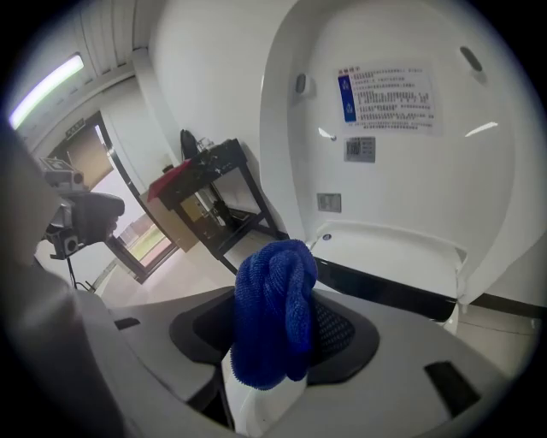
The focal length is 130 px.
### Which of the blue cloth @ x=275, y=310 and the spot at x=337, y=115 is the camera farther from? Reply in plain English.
Of the blue cloth @ x=275, y=310 and the spot at x=337, y=115, the one sitting further away is the spot at x=337, y=115.

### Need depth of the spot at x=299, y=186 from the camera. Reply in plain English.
The camera's distance to the spot at x=299, y=186 comes out to 10.5 in.

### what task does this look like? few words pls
Wiping down a white fixture

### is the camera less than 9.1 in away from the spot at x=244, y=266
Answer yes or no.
Yes.

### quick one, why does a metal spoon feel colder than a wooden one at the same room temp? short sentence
Metal conducts heat away from your hand faster than wood does.

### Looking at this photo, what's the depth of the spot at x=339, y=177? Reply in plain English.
The camera sees the spot at x=339, y=177 at a depth of 8.2 in.

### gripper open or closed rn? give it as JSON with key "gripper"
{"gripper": "closed"}

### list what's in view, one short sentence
I can see a blue cloth in the gripper, a white fixture with a printed notice, a black cart with something red on it, a doorway and a ceiling light.

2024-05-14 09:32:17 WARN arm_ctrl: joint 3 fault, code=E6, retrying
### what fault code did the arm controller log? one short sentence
The arm controller logged fault code E6.

